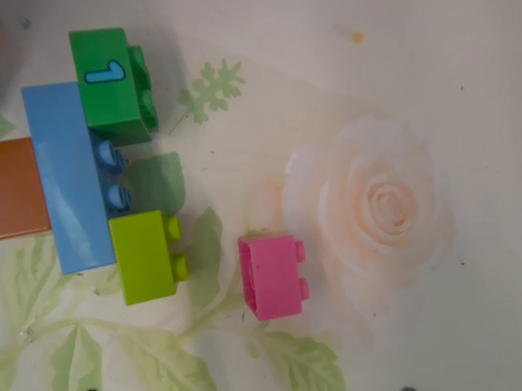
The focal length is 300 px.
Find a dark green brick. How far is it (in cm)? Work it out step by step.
Location: (108, 85)
Edges: (80, 92), (147, 78)
Size in the image = sqrt((147 - 80)**2 + (92 - 78)**2) = 68 px
True size ~ 2.7 cm
Distance from the camera = focal length * true size / size in the image = 300 * 2.7 / 68 = 11.9 cm
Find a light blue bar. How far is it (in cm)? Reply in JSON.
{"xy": [65, 178], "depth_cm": 11.1}
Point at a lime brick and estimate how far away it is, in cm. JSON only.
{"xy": [142, 256], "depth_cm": 11.7}
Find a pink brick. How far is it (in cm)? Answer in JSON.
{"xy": [274, 276], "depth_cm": 12.9}
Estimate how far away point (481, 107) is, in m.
0.178
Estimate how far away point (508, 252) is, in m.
0.185
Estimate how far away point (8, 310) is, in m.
0.136
